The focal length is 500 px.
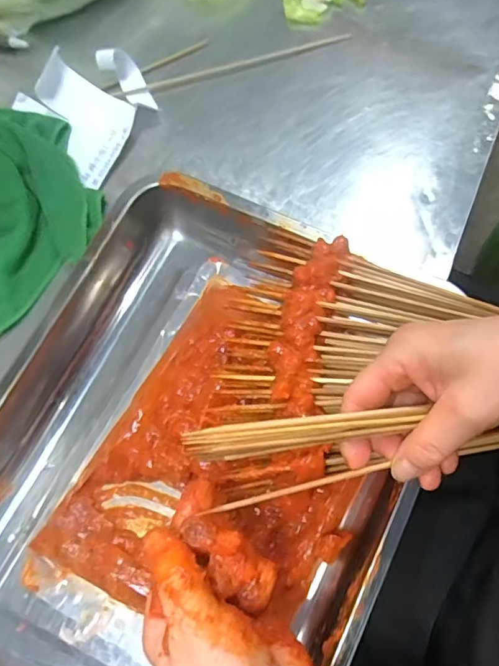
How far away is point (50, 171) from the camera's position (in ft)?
1.561

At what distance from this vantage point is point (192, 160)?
489 mm

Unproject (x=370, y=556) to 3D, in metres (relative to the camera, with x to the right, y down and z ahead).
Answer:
(0.079, 0.144, 0.300)

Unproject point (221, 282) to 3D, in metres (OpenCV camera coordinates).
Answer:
(-0.018, -0.038, 0.416)

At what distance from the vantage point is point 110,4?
59.8 centimetres

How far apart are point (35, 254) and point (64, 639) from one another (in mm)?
301

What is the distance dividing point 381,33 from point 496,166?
0.789 meters

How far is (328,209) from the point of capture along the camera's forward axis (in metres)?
0.438

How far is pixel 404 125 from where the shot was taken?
0.455m

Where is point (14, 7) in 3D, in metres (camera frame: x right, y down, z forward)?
(-0.219, -0.311, 0.544)

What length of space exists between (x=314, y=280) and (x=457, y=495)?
17.7cm

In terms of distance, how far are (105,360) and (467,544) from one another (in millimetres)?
307

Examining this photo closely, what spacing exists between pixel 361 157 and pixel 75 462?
34.9 cm

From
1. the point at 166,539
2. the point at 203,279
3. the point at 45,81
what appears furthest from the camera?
the point at 45,81

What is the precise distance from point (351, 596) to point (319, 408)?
0.120 meters

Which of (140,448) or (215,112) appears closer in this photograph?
(140,448)

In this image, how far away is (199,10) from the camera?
575 mm

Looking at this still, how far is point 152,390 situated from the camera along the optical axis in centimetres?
38.0

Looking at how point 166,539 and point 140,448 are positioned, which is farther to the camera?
point 140,448

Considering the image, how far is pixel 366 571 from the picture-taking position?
11.56 inches

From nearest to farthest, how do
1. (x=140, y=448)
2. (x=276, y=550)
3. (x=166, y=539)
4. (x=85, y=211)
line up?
(x=166, y=539), (x=276, y=550), (x=140, y=448), (x=85, y=211)

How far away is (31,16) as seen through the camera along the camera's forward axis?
55.5 centimetres

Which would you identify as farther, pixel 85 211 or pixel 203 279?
pixel 85 211
